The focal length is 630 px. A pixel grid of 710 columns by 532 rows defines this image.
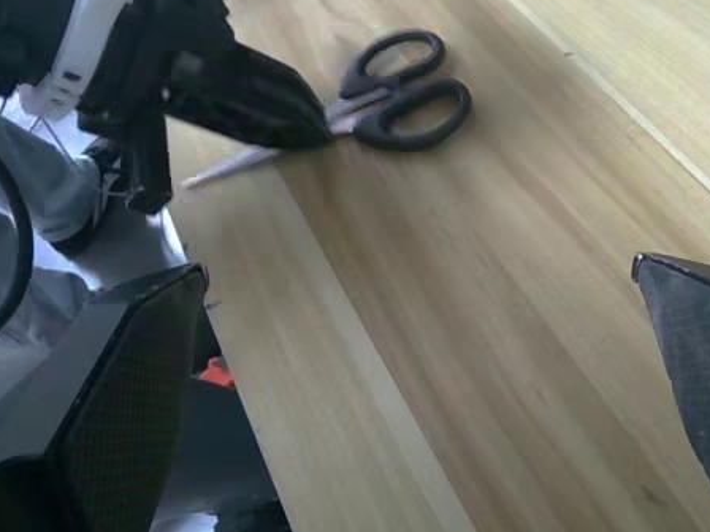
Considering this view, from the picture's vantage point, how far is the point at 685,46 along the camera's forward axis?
0.843 ft

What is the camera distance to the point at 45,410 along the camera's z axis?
6.5 cm

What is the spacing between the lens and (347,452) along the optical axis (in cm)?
22.1

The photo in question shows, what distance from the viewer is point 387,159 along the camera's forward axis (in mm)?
271

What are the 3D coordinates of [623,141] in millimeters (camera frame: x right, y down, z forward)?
(108, -50, 246)

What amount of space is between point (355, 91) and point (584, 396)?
165mm

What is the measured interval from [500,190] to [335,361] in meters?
0.094

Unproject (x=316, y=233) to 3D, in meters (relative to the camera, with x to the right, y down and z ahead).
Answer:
(-0.016, -0.014, 0.263)

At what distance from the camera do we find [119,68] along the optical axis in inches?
8.25

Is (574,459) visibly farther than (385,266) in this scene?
No

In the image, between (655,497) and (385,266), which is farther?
(385,266)

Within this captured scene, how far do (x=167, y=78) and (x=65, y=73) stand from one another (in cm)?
3.7

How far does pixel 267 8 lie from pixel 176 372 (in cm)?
29.1

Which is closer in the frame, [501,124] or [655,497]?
[655,497]

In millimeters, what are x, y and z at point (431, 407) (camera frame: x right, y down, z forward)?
(27, 49, 221)

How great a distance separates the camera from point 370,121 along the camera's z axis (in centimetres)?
27.4

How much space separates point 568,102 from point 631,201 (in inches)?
2.11

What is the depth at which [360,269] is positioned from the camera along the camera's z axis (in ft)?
0.822

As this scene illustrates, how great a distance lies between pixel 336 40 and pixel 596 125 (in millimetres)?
136

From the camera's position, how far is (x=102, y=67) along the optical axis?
0.675 feet

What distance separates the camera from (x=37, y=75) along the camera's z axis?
20.1 centimetres
